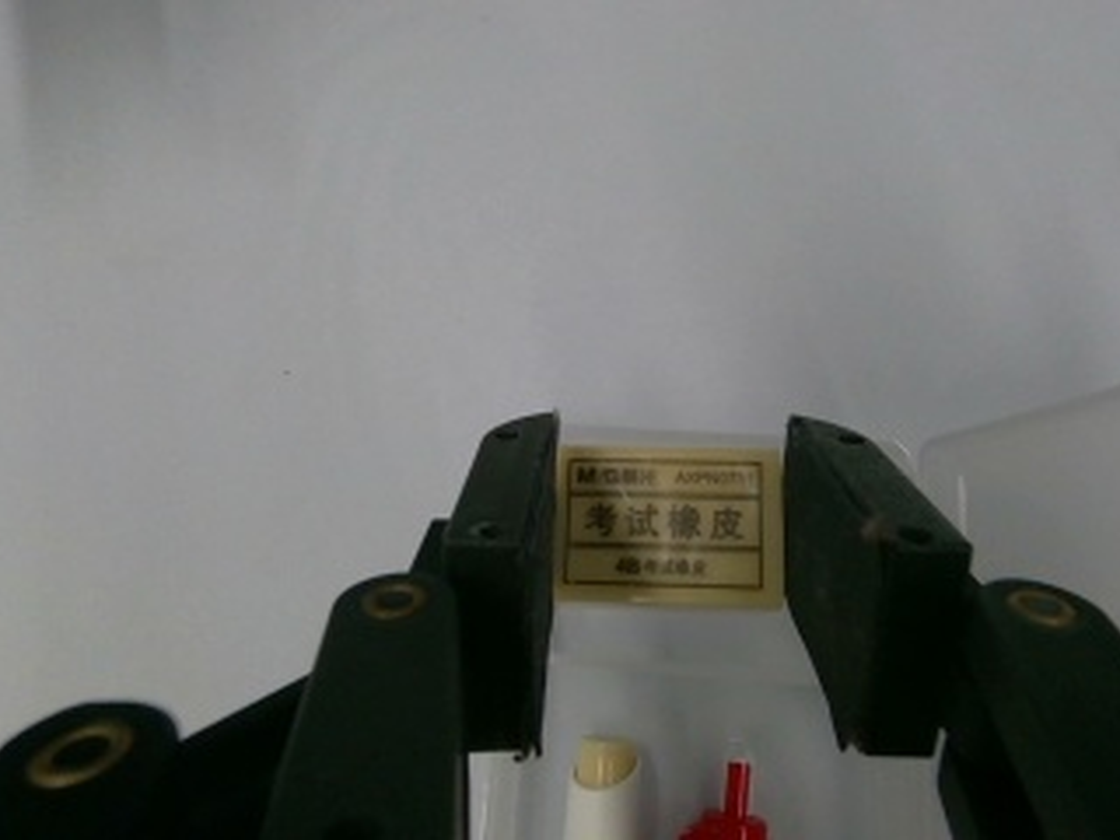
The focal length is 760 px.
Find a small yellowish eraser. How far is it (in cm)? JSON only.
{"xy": [670, 530], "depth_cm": 9.6}
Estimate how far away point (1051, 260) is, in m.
0.17
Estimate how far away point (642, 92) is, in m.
0.19
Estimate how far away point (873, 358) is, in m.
0.16
